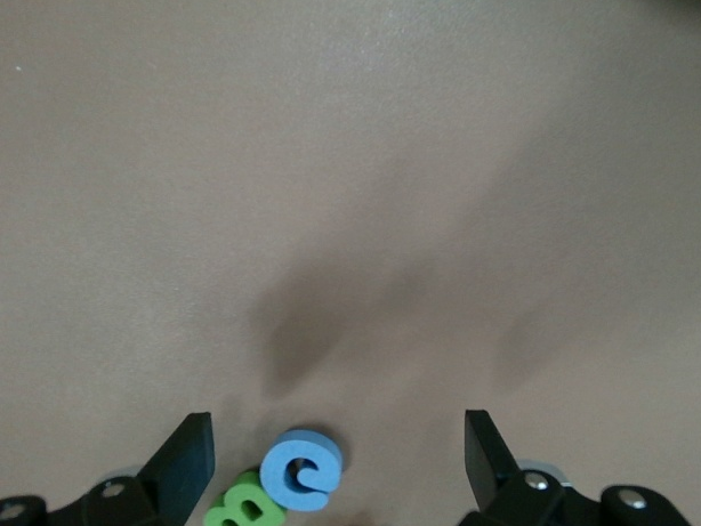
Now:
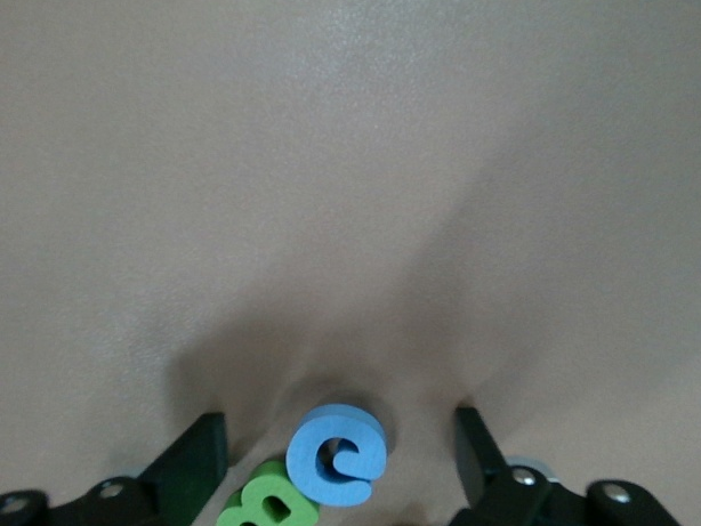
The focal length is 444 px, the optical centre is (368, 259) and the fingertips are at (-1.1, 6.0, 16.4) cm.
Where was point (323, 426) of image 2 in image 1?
[291, 448]
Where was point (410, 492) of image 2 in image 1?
[361, 501]
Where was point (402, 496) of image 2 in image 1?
[354, 505]
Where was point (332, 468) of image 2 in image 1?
[297, 481]
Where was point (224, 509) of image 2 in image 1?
[210, 508]
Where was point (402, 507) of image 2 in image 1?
[354, 513]
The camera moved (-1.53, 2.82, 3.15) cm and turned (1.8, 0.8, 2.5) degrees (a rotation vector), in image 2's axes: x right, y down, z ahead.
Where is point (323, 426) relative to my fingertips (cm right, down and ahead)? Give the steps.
In image 1: (291, 448)
Lens distortion: small
With the camera's turn undone = (291, 448) rotated by (-1.8, -0.8, -2.5) degrees = (292, 469)
Disparity in y = 469 - 426 = 43 px
Pixels from centre = 469 - 259 = 210 px
Depth = (focal length * move down - pixels from centre * move ahead) / disparity = (444 * 2.82 - 210 * 3.15) / 43 = (1252.08 - 661.5) / 43 = 590.58 / 43 = 13.7 cm
Right of the camera = (x - centre x) * depth / focal length = (323 - 368) * 13.7 / 444 = -1.4 cm
Down from the camera = (y - centre y) * depth / focal length = (426 - 259) * 13.7 / 444 = 5.2 cm
From the fingertips = (right, down, depth) - fingertips = (-1.4, 5.2, 13.7) - (-1.1, 6.0, 16.4) = (-0.3, -0.8, -2.7) cm
Would closing now pinch that exact spot? maybe
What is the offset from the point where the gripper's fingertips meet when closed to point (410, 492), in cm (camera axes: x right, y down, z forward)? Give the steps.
In image 1: (361, 501)
Lens distortion: small
With the camera's turn undone = (361, 501) rotated by (-1.8, -0.8, -2.5) degrees = (366, 520)
Disparity in x = 366 - 410 = -44 px
Pixels from centre = 366 - 368 = -2 px
Depth = (focal length * move right - pixels from centre * move ahead) / disparity = (444 * (-1.53) - (-2) * 3.15) / (-44) = (-679.32 - (-6.3)) / (-44) = -673.02 / (-44) = 15.3 cm
Right of the camera = (x - centre x) * depth / focal length = (410 - 368) * 15.3 / 444 = 1.4 cm
Down from the camera = (y - centre y) * depth / focal length = (492 - 259) * 15.3 / 444 = 8.0 cm
From the fingertips = (right, down, depth) - fingertips = (1.4, 8.0, 15.3) - (-1.1, 6.0, 16.4) = (2.5, 2.0, -1.1) cm
Would closing now pinch that exact spot? no
